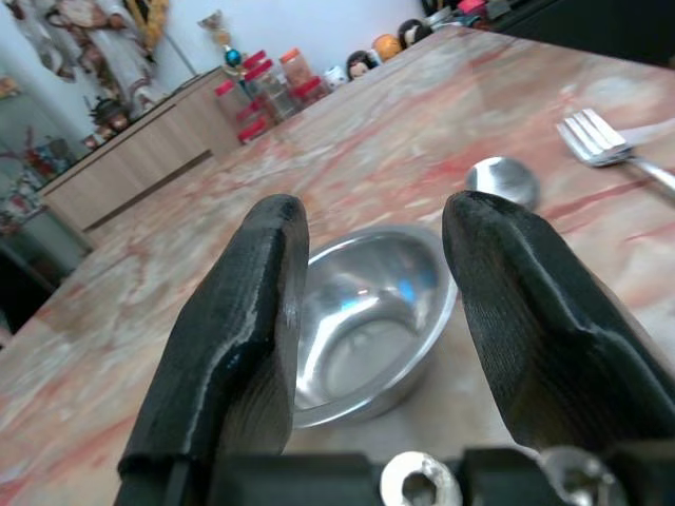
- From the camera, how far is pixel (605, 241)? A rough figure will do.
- 20 cm
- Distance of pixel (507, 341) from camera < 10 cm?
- yes
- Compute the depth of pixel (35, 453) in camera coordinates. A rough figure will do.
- 34 cm
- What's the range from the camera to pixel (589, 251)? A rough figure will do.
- 20 cm
